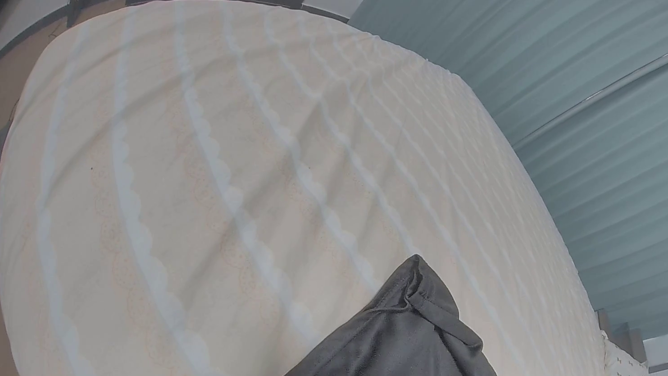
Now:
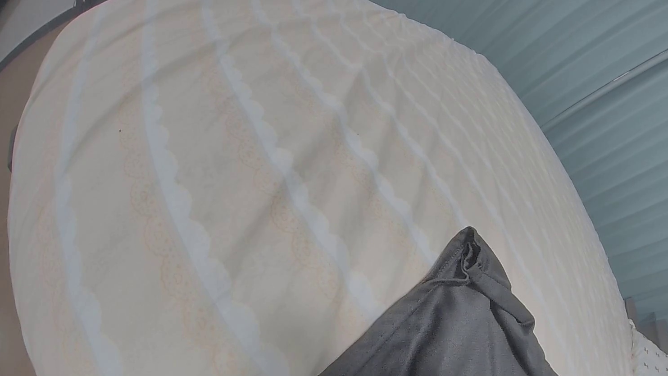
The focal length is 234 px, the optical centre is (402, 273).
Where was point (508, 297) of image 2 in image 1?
[453, 322]
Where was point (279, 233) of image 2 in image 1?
[227, 269]
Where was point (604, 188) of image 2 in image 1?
[575, 204]
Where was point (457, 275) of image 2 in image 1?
[400, 303]
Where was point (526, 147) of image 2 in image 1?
[493, 167]
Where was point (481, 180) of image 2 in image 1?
[437, 205]
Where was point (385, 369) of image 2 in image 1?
out of view
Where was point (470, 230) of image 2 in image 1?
[416, 258]
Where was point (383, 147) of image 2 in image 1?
[333, 180]
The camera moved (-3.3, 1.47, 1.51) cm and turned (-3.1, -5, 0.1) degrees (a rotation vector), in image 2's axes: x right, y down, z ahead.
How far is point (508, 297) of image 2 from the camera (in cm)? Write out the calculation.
Match in image 1: (453, 322)
Lens distortion: too large to triangulate
Estimated depth ≈ 23.0 cm
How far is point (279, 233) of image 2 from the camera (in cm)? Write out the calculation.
Match in image 1: (227, 269)
Lens distortion: too large to triangulate
Estimated depth ≈ 13.9 cm
